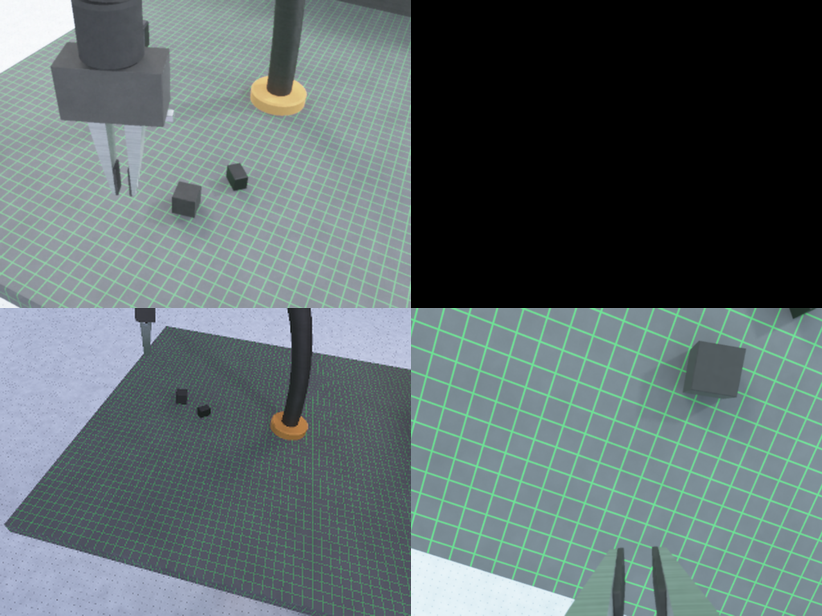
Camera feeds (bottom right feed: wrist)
i need the depth for the block at pixel <714, 370>
(Unit: centimeters) Use a full sentence.
Answer:
The block at pixel <714, 370> appears at a camera distance of 18.6 cm.
how about point <820, 415>, is it farther than 16 cm from the camera
Answer:
yes
Point <599, 401> — depth? (Unit: centimeters) Use a full sentence.
Answer:
The camera depth at point <599, 401> is 22.0 cm.
Which is nearer to the camera, would you say: point <816, 338> or point <427, 571>? Use a full sentence.
Answer:
Comparing how far point <816, 338> and point <427, 571> are from the camera, the nearer is point <816, 338>.
What's the depth of point <701, 464> in this frame? (Unit: centimeters) Use a full sentence.
Answer:
From the viewpoint of this photo, point <701, 464> is 22.5 cm away.
Work out how far point <561, 472> is from the camera's viewpoint. (Unit: centimeters) Use a full sentence.
Answer:
The range from the camera to point <561, 472> is 22.9 cm.
Quick one: depth of point <572, 442>? (Unit: centimeters) Use a full sentence.
Answer:
The photo places point <572, 442> at a depth of 22.6 cm.
